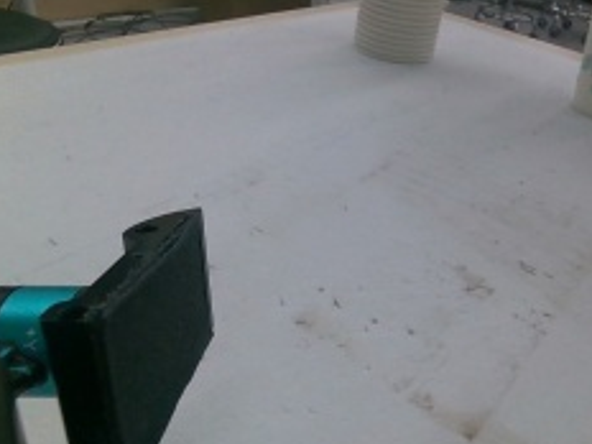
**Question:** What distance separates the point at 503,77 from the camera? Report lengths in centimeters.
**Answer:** 46.4 centimeters

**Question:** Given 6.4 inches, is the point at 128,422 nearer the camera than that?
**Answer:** yes

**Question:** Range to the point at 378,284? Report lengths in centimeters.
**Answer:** 22.3 centimeters

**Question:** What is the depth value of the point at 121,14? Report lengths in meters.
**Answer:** 2.664 meters

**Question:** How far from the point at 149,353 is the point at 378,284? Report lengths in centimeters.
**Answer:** 15.4 centimeters

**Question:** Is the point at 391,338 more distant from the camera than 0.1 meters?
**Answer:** yes

